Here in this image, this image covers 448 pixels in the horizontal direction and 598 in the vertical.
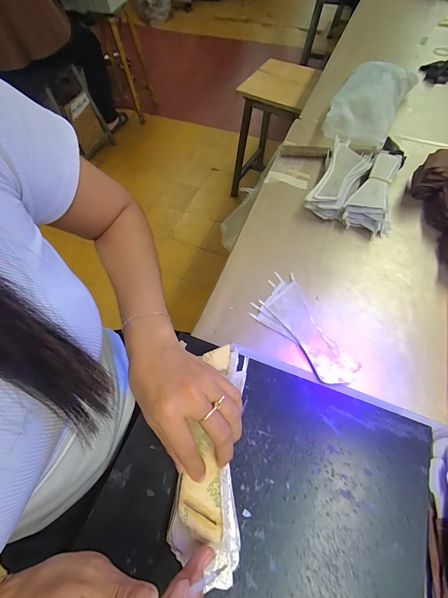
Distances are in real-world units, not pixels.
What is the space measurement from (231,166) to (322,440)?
5.300 ft

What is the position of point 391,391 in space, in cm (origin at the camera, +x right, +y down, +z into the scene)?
(21.8, 12.1, 35.7)

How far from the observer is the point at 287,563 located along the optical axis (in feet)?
0.812

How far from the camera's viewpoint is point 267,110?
3.638ft

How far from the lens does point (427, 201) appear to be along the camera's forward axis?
504mm

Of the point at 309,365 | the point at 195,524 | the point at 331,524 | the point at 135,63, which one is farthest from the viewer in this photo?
the point at 135,63

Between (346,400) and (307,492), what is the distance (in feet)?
0.341

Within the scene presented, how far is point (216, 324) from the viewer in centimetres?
40.9

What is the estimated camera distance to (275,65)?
1171 mm

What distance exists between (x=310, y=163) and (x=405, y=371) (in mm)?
437

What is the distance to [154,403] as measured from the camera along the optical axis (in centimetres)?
22.9

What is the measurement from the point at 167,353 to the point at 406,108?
0.821m

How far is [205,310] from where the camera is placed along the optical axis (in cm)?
42.1

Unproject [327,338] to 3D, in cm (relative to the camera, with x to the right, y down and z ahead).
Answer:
(14.7, 5.7, 39.0)

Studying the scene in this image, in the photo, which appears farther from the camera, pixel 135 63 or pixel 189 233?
pixel 135 63

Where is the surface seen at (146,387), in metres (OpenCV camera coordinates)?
(-0.068, 0.078, 0.240)

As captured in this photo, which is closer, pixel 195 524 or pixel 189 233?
pixel 195 524

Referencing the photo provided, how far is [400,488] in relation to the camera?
0.893 ft

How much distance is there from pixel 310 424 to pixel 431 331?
0.240 metres

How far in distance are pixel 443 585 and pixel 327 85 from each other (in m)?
1.188

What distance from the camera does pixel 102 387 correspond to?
206 millimetres

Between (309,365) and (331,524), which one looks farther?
(309,365)

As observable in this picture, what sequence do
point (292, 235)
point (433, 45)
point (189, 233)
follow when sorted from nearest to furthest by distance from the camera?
1. point (292, 235)
2. point (433, 45)
3. point (189, 233)
